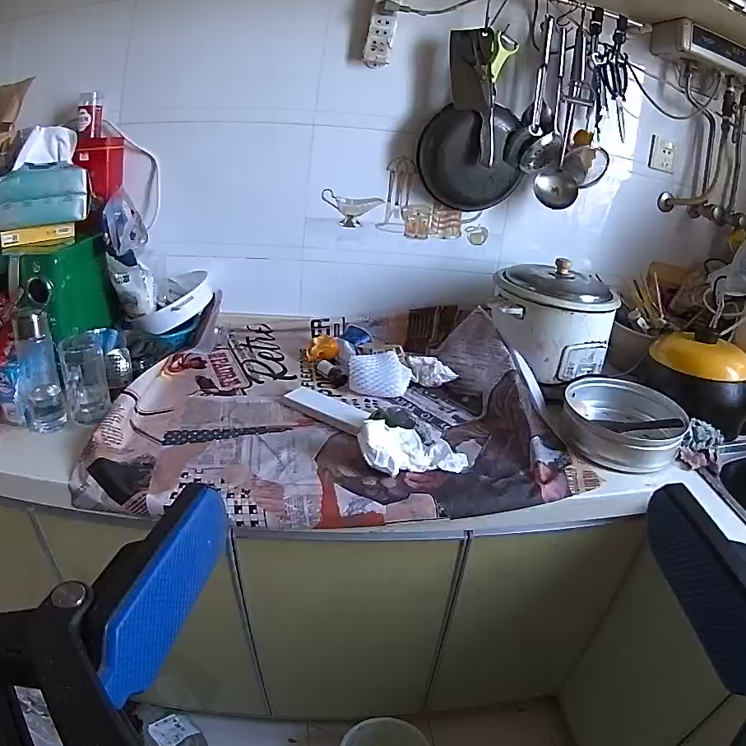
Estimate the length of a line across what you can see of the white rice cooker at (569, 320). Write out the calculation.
True size ≈ 21.1 cm
Endpoints: (497, 331), (615, 314)
Size in pixels = √((615 - 497)² + (331 - 314)²) = 119 px
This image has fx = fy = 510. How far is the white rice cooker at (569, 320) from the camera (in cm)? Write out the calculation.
Distance from the camera = focal length × true size / size in pixels = 510 × 21.1 / 119 = 90.4 cm
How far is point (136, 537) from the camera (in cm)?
54.8
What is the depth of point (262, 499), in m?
0.560
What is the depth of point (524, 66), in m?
0.892
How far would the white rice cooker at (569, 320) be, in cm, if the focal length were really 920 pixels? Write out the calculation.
Distance from the camera = focal length × true size / size in pixels = 920 × 21.1 / 119 = 163.1 cm
